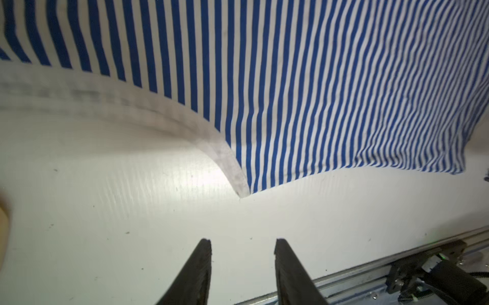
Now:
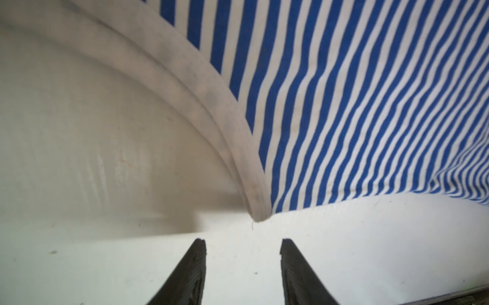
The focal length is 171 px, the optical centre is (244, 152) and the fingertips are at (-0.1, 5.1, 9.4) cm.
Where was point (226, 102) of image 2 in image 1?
[214, 134]
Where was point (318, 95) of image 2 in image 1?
[264, 121]
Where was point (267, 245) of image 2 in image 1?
[254, 216]
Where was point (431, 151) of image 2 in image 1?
[348, 139]
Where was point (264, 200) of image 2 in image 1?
[244, 185]
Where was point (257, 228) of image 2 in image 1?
[244, 203]
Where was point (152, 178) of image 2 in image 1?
[179, 180]
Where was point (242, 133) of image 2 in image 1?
[225, 149]
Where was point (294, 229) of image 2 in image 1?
[270, 202]
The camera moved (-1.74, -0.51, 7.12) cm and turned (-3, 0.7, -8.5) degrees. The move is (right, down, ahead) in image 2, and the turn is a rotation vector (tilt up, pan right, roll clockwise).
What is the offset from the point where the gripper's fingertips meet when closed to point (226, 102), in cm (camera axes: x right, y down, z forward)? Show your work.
Match in image 1: (214, 134)
Lens distortion: small
Corrected for the turn = (214, 134) rotated by (3, -0.7, 8.5) degrees = (215, 120)
Shift in y = 120 - 102 = 18 px
Pixels from centre = 120 - 152 = -32 px
Depth = (focal length * move down - pixels from centre * move ahead) / shift = (171 * (-0.51) - (-32) * 7.12) / 18 = (-87.21 - (-227.84)) / 18 = 140.63 / 18 = 7.8 cm
Right of the camera ≈ -0.8 cm
Down from the camera ≈ -2.1 cm
From the fingertips = (right, down, depth) - fingertips = (-0.8, -2.1, 7.8) - (-0.1, 5.1, 9.4) = (-0.7, -7.2, -1.6) cm
If I closed now, would that point be between the fingertips? no
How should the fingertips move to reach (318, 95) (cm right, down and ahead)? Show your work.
Match in image 1: (264, 121)
Lens distortion: small
Corrected for the turn = (264, 121) rotated by (3, -0.7, 8.5) degrees = (267, 115)
Shift in x = 267 - 318 = -51 px
Pixels from centre = 267 - 244 = 23 px
Depth = (focal length * move right - pixels from centre * move ahead) / shift = (171 * (-1.74) - 23 * 7.12) / (-51) = (-297.54 - 163.76) / (-51) = -461.3 / (-51) = 9.0 cm
Right of the camera ≈ 4.0 cm
Down from the camera ≈ -2.8 cm
From the fingertips = (right, down, depth) - fingertips = (4.0, -2.8, 9.0) - (-0.1, 5.1, 9.4) = (4.1, -7.9, -0.4) cm
If I closed now, would that point be between the fingertips? no
